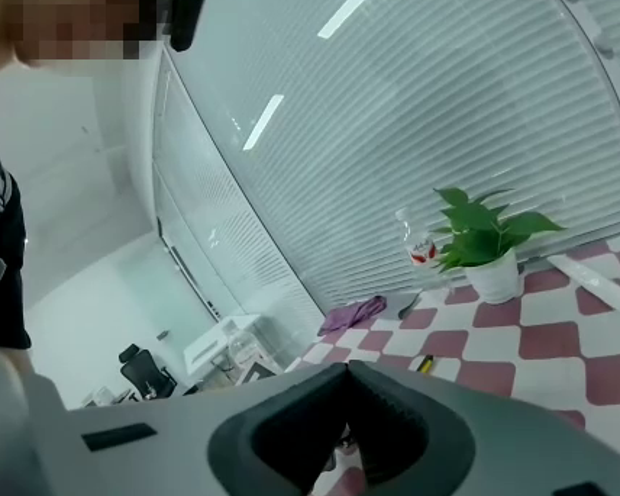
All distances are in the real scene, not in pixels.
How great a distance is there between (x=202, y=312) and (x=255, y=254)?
2898mm

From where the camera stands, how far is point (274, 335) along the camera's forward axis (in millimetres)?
1672

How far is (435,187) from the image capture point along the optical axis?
43.4 cm

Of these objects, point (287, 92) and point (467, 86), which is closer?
point (467, 86)

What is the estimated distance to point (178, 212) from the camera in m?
1.902

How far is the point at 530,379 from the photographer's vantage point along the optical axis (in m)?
0.158

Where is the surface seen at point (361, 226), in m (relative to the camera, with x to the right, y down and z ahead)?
(0.150, -0.063, 0.632)

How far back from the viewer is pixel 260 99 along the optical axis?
66.0cm

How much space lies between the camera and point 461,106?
32.1cm

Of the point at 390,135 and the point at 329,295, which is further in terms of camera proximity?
the point at 329,295

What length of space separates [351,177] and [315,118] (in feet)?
0.643

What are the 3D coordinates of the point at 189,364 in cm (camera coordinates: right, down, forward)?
(-91.3, 83.5, 144.5)

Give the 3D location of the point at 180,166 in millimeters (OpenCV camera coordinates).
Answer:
(-896, -550, 1395)

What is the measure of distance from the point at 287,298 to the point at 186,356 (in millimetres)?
1304

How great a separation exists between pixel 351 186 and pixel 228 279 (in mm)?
1457

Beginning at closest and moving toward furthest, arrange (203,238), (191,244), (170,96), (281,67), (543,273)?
(543,273), (281,67), (170,96), (203,238), (191,244)

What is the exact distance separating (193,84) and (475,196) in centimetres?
124.2

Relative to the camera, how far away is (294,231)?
85.3 cm

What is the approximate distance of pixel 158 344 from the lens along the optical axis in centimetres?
290.5

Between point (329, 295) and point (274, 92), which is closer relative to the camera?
point (274, 92)

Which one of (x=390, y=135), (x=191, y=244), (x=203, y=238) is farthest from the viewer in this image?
(x=191, y=244)

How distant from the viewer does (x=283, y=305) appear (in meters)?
1.261

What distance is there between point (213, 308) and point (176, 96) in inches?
119.98
